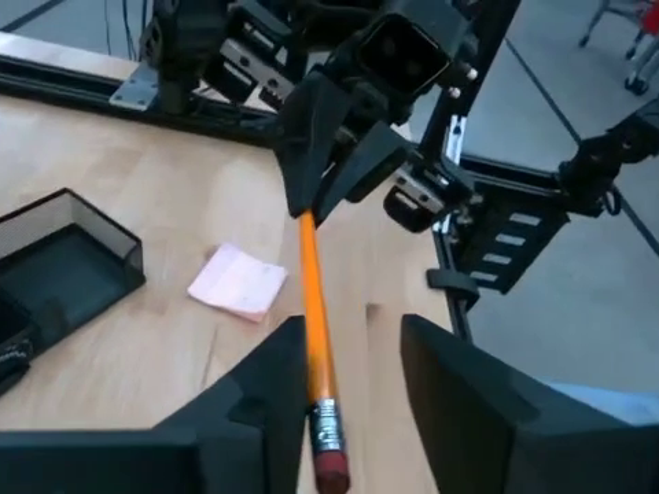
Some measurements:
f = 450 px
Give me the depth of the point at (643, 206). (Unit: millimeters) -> 2536 millimeters
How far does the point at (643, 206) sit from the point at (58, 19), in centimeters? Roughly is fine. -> 365 centimeters
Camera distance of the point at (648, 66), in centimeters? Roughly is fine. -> 376 centimeters
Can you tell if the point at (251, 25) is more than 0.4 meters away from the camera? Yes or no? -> no
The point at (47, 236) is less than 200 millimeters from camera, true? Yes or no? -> no
